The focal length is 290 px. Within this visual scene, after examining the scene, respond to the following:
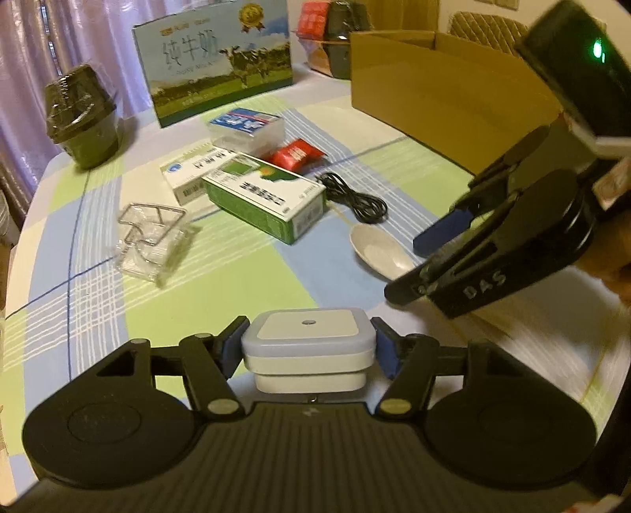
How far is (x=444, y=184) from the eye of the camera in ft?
0.987

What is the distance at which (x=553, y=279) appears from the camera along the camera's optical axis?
0.674 feet

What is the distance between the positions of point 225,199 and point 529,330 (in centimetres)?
29.4

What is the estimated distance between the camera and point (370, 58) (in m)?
0.343

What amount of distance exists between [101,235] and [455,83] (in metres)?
0.436

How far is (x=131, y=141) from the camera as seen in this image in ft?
1.409

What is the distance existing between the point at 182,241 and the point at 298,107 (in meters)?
0.310

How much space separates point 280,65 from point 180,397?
0.554 m

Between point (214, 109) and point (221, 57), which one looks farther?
point (214, 109)

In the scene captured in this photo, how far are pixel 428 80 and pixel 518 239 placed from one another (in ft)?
0.942

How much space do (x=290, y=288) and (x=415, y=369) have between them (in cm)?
15.6

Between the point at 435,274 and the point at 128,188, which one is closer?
the point at 435,274

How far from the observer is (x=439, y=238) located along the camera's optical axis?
0.202 m

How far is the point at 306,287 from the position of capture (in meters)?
0.225

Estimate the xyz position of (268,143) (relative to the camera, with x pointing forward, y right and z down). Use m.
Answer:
(0.308, -0.047, -0.118)

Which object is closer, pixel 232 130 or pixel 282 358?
pixel 282 358

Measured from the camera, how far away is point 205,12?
0.339 metres

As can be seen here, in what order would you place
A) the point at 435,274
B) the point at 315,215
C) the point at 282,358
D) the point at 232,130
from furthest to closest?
the point at 232,130
the point at 315,215
the point at 435,274
the point at 282,358

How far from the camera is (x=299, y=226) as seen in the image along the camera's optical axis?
0.827 feet

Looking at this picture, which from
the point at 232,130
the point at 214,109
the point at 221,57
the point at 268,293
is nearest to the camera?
the point at 268,293

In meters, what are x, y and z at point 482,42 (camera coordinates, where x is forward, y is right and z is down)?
(0.630, 0.538, -0.653)

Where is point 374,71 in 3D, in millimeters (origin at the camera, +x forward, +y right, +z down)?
(353, 90, -253)

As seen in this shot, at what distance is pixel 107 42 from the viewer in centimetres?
81.7
